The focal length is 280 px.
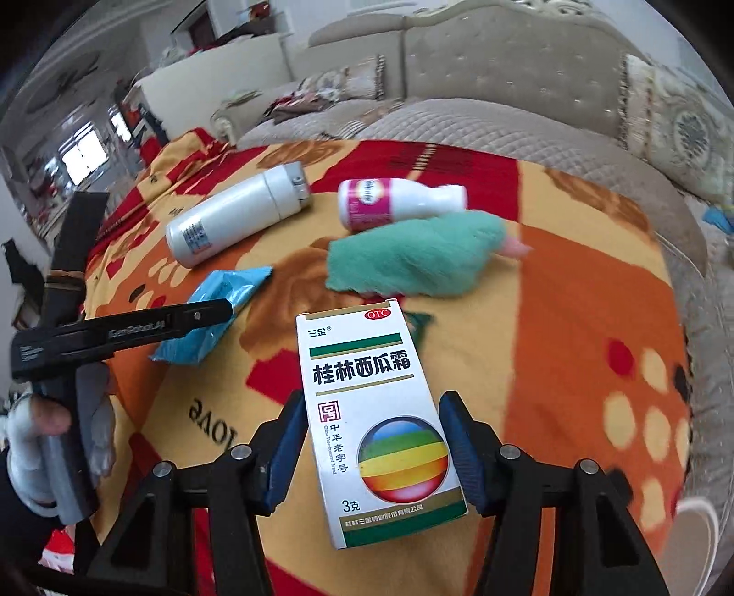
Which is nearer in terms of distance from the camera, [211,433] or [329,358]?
[329,358]

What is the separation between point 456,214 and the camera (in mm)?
174

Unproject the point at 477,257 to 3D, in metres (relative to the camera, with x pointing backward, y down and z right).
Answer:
(-0.167, -0.043, 0.068)

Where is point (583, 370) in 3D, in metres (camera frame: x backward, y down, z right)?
(-0.144, 0.029, 0.139)

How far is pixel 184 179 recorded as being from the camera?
52.3cm

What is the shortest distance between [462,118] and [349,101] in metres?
0.75

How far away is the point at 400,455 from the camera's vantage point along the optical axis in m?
0.09

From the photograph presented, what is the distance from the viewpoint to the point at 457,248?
6.46 inches

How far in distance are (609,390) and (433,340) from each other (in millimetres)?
129

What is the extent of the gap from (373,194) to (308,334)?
14.8 centimetres

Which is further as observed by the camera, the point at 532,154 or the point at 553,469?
the point at 532,154

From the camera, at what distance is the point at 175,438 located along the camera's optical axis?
0.542ft

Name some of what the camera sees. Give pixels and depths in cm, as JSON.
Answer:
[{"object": "medicine box", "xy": [371, 412], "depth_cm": 10.4}]

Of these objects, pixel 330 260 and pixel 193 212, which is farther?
pixel 193 212

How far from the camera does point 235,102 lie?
3.664 ft

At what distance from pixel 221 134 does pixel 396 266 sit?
1.76 metres

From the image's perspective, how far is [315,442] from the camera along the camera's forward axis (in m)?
0.10

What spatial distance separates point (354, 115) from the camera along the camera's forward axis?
3.347 feet
